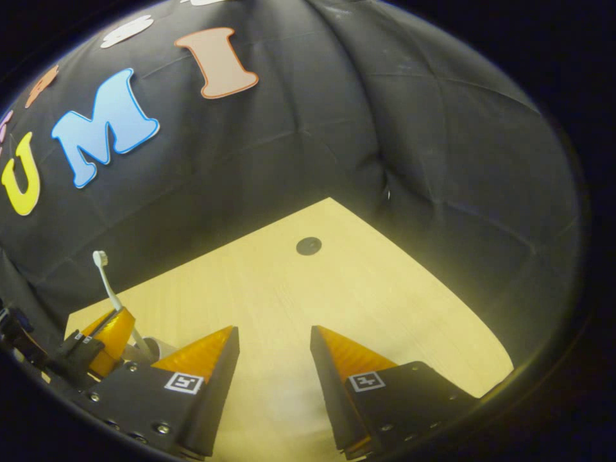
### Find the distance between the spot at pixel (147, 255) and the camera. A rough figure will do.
approx. 498mm

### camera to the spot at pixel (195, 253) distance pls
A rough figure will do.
approx. 559mm

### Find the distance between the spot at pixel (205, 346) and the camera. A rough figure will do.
approx. 95mm

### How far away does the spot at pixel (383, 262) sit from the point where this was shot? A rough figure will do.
approx. 376mm

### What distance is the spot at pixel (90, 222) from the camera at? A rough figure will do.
approx. 377mm

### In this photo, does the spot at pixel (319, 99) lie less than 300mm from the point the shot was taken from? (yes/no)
no

